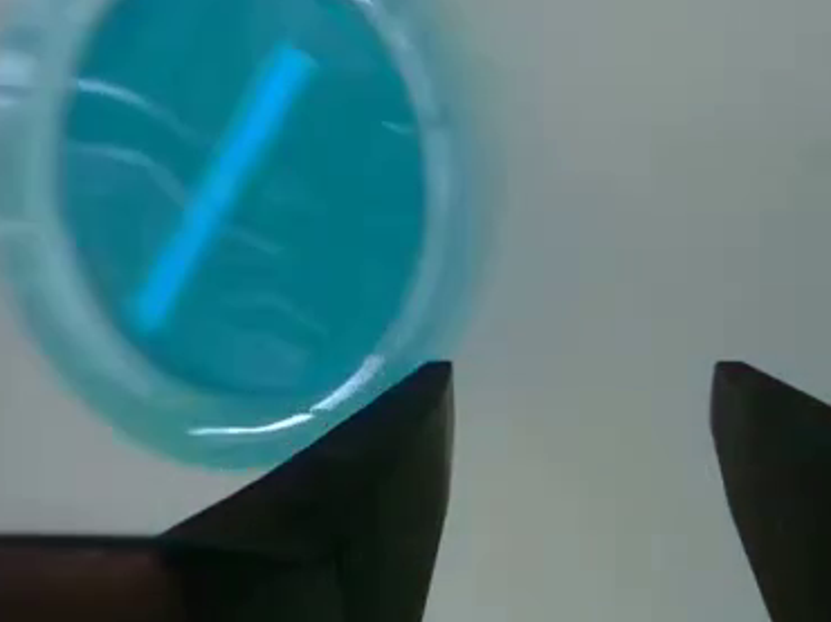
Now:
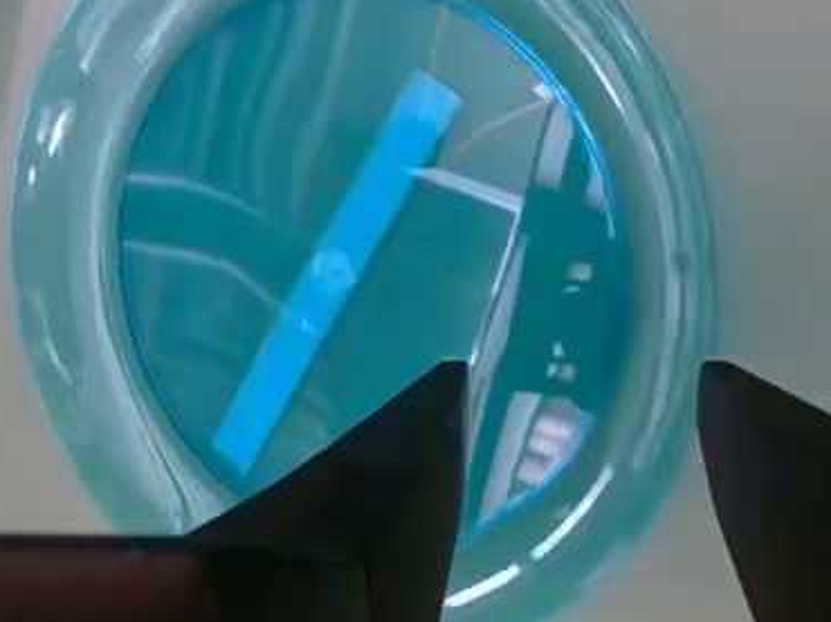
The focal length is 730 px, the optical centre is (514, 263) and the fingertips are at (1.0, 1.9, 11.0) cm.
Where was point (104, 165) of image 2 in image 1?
[59, 78]
